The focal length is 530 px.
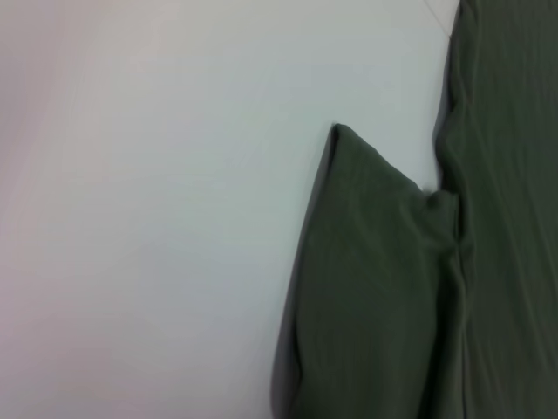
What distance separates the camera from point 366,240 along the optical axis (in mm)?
237

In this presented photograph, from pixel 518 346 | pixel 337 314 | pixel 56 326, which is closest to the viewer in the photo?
pixel 56 326

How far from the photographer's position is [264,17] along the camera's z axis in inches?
8.79

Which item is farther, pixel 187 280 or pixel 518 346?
pixel 518 346

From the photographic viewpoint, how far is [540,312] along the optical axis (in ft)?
1.165

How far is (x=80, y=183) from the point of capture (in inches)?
5.88

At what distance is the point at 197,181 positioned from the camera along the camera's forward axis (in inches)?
7.06

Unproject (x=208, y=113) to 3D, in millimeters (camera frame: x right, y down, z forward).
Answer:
(-23, -35, 189)

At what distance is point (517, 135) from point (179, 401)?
1.104 ft

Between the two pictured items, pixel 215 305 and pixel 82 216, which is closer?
pixel 82 216

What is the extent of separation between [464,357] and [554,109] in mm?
306

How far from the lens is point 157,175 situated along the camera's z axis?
0.168 m

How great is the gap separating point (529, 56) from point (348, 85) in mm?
276

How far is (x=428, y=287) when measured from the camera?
0.862 ft

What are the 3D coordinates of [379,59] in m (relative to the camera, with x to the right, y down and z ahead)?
(0.057, -0.082, 0.285)

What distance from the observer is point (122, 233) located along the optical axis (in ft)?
0.509

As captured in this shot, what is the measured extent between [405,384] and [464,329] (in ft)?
0.178

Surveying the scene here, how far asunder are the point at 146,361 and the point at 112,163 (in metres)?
0.058

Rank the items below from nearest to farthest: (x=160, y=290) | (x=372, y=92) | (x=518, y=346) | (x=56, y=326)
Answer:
(x=56, y=326)
(x=160, y=290)
(x=372, y=92)
(x=518, y=346)

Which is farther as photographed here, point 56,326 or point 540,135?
point 540,135

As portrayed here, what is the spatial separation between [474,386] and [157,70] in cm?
21.4

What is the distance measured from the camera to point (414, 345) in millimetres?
244

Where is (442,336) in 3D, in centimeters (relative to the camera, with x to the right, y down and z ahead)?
(8.3, 6.0, 26.0)
